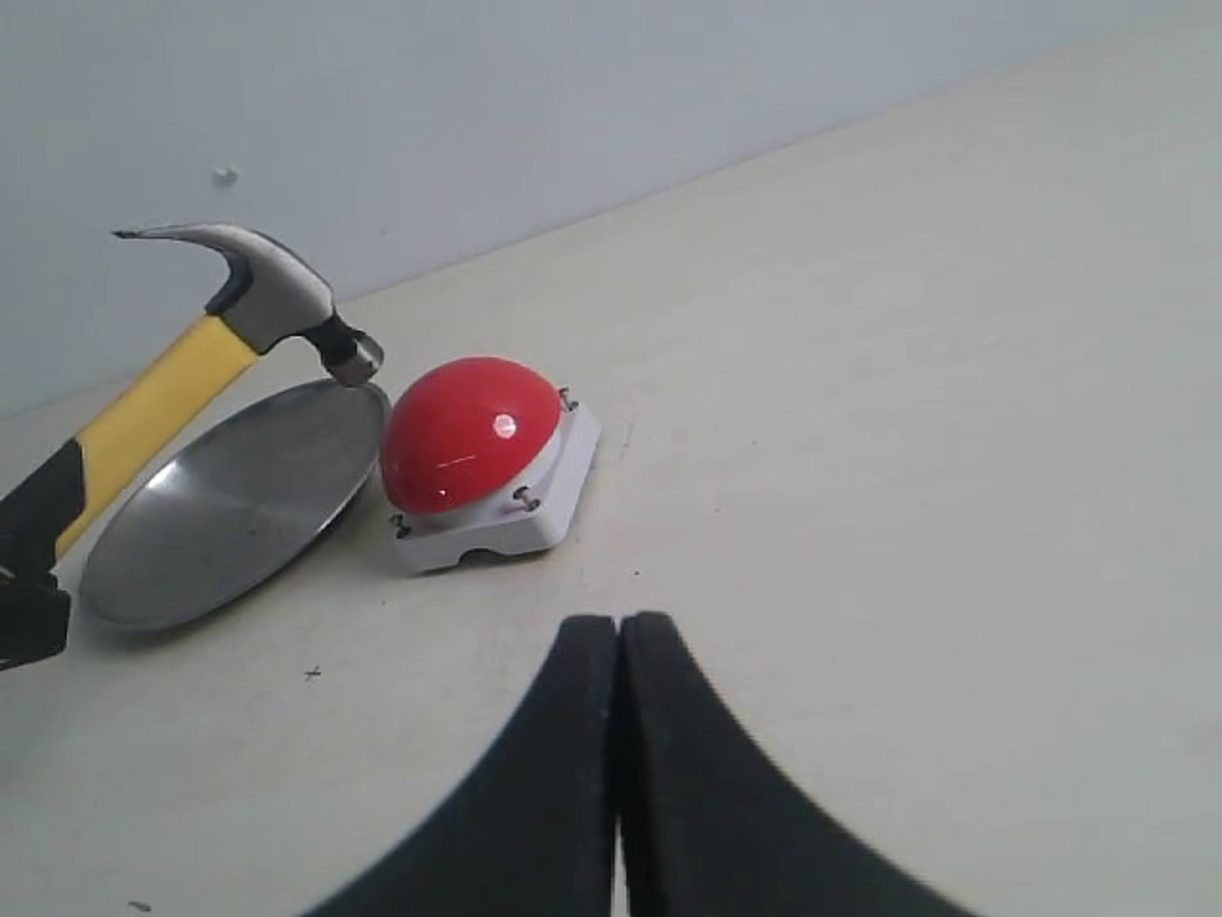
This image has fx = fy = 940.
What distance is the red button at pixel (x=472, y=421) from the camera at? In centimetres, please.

roughly 41.3 centimetres

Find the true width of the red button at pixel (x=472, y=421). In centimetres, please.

roughly 8.6 centimetres

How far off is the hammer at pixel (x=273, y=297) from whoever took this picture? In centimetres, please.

roughly 42.1 centimetres

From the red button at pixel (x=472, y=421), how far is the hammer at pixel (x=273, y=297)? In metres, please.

roughly 0.106 metres

